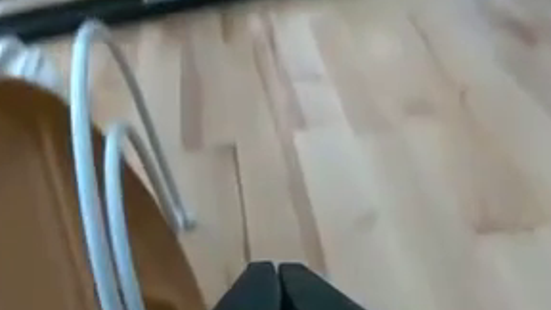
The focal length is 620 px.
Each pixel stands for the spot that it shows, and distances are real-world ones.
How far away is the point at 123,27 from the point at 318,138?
12.47 inches

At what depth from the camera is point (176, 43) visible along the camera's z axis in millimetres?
616

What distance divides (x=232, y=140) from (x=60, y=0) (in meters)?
0.40

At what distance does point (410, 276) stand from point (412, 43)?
0.874ft

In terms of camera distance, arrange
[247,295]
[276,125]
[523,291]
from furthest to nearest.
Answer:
[276,125] > [523,291] > [247,295]

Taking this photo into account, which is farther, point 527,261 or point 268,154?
point 268,154

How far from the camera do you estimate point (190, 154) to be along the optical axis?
45.7cm

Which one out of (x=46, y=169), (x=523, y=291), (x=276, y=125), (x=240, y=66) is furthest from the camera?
(x=240, y=66)

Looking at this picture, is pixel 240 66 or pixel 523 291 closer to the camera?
pixel 523 291

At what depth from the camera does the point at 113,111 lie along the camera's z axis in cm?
52.7

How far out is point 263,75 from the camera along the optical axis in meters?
0.54

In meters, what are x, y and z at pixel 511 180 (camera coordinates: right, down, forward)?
(0.143, 0.016, 0.391)

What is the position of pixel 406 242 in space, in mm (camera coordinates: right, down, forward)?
(74, 50, 362)

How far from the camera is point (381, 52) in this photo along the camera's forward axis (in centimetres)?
54.3

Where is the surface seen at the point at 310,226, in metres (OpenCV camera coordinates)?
(0.021, 0.044, 0.381)

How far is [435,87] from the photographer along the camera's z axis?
48.6cm

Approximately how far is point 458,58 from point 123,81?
292 millimetres

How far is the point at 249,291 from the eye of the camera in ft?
0.30

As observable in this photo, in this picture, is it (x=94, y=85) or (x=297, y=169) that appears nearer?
(x=297, y=169)

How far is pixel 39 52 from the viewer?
1.982ft

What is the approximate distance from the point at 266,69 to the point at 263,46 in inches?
1.74

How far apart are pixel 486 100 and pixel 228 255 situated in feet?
0.74

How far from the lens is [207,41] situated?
0.61 metres
